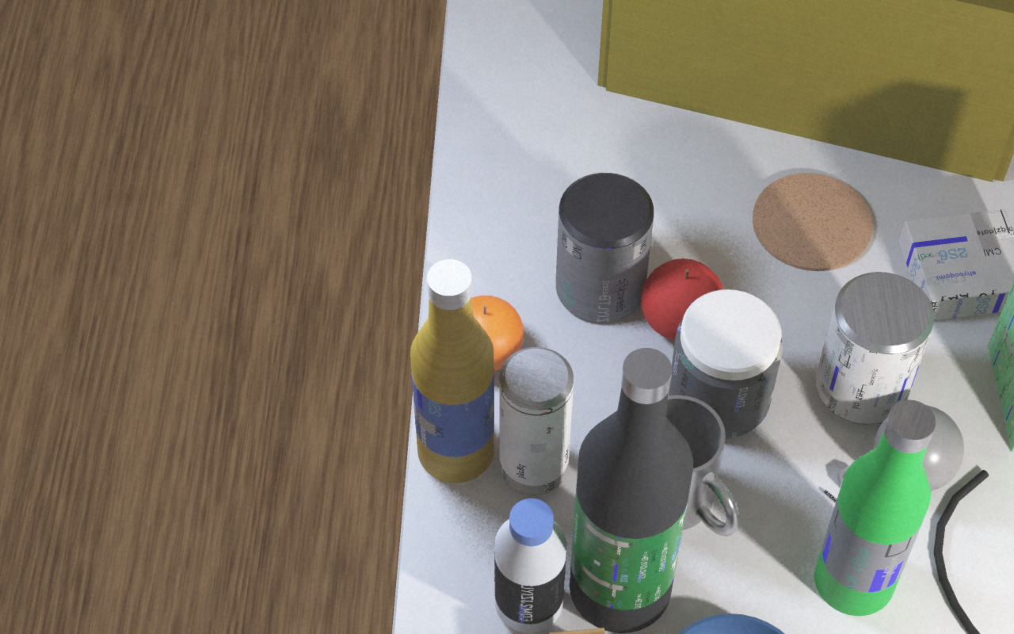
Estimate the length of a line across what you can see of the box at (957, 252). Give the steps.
Actual size: about 8.7 cm
Opposite edges: (953, 216), (965, 316)
Apparent size = sqrt((965 - 953)^2 + (316 - 216)^2) = 101 px
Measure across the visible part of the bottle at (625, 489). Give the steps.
Actual size: about 7.4 cm
Opposite edges: (576, 486), (688, 494)
Apparent size = sqrt((688 - 576)^2 + (494 - 486)^2) = 112 px
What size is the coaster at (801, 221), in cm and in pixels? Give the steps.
Actual size: about 10.1 cm
Opposite edges: (752, 221), (872, 221)
Apparent size = 872 - 752 = 120 px
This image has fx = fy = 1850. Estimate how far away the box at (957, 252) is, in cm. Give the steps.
Depth = focal length * actual size / apparent size = 1850 * 8.7 / 101 = 159.4 cm
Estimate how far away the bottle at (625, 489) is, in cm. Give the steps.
Depth = focal length * actual size / apparent size = 1850 * 7.4 / 112 = 122.2 cm
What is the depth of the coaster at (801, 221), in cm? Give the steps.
Depth = focal length * actual size / apparent size = 1850 * 10.1 / 120 = 155.7 cm
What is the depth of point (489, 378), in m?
1.324
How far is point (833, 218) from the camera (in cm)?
155.8
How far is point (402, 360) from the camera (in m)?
2.394
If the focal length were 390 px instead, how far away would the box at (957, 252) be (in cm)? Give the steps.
Depth = focal length * actual size / apparent size = 390 * 8.7 / 101 = 33.6 cm
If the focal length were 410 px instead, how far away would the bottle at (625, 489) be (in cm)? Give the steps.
Depth = focal length * actual size / apparent size = 410 * 7.4 / 112 = 27.1 cm
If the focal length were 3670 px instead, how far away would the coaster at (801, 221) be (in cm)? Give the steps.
Depth = focal length * actual size / apparent size = 3670 * 10.1 / 120 = 308.9 cm
